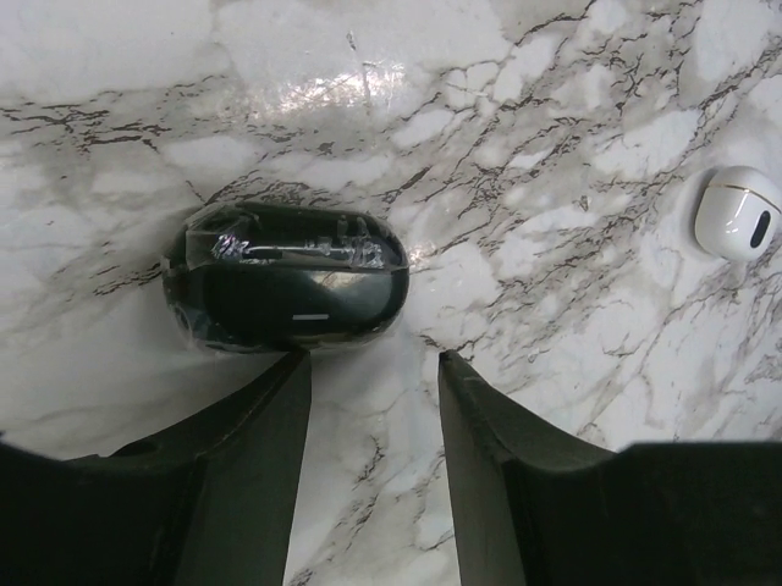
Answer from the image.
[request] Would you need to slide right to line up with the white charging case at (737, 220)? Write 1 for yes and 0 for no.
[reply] 1
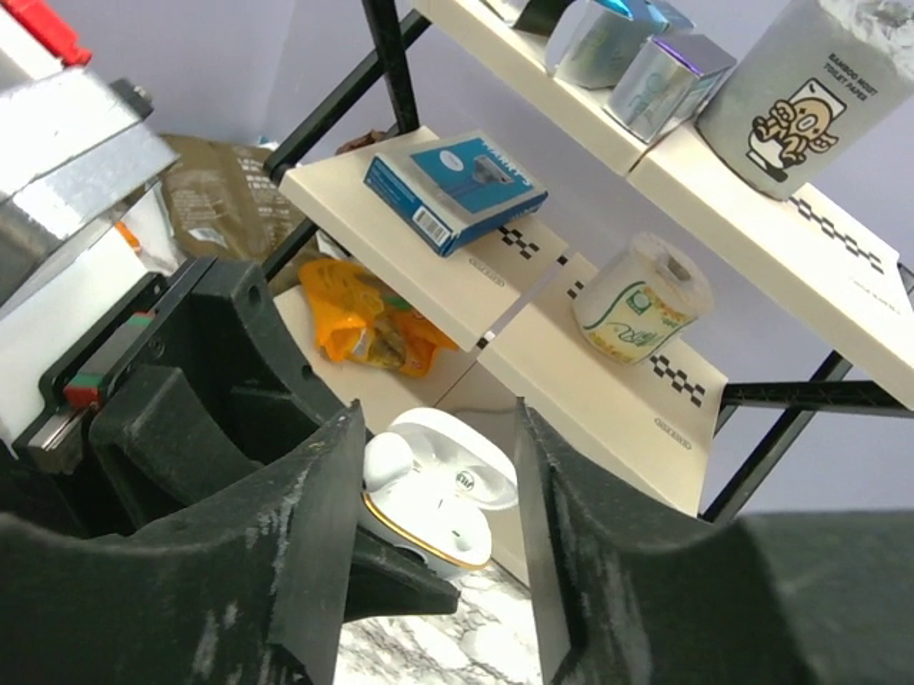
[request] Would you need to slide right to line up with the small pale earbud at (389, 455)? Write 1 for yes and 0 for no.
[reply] 0
